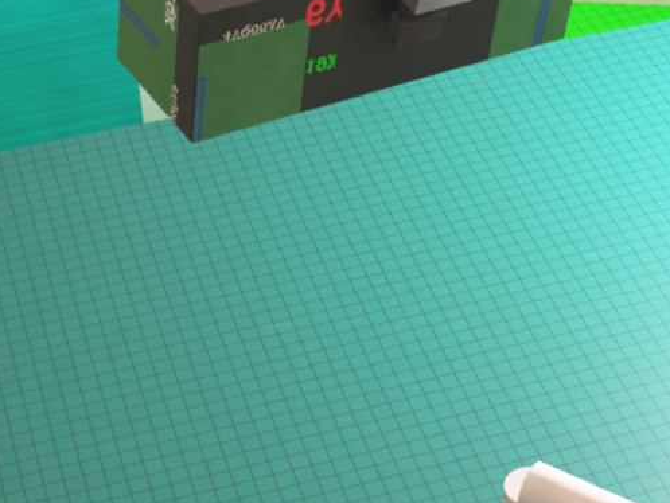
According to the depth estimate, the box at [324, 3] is 76.9 centimeters from the camera.
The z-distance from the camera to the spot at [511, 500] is 75.1 centimeters.
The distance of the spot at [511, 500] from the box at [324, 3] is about 22.4 centimeters.
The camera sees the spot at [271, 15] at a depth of 75.6 centimeters.
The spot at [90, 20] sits 169.1 centimeters from the camera.
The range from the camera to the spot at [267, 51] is 76.8 centimeters.
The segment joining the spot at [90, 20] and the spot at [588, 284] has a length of 72.4 centimeters.
